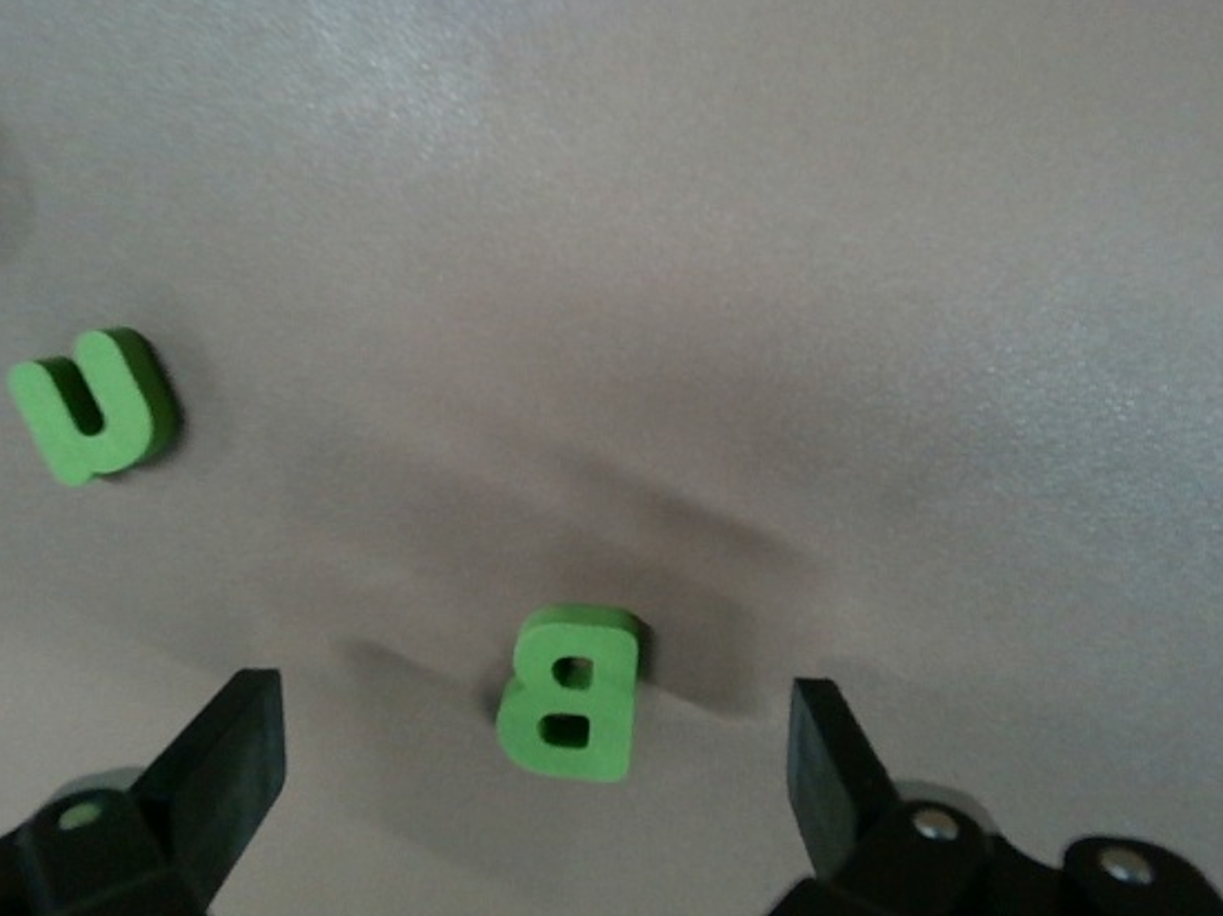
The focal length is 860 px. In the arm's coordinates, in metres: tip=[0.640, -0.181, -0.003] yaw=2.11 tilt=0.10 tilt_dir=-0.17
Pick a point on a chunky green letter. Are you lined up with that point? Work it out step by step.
Chunky green letter: at (568, 705)
Where the gripper would land: (537, 717)
Error right in the picture: about 0.007 m
Error up in the picture: about 0.005 m
Picture right, in the arm's axes = (cos(yaw), sin(yaw)) = (cos(2.11), sin(2.11)) = (-0.513, 0.858)
Picture up, in the arm's axes = (-sin(yaw), cos(yaw)) = (-0.858, -0.513)
Move = error right * picture right + error up * picture up = 0.007 * (-0.513, 0.858) + 0.005 * (-0.858, -0.513) = (-0.008, 0.003) m
Target = tip + move = (0.640, -0.181) + (-0.008, 0.003) = (0.632, -0.178) m
Distance to move = sqrt((-0.008)^2 + 0.003^2) = 0.009 m
Lined up (within 0.02 m)? 0.009 < 0.02, so yes
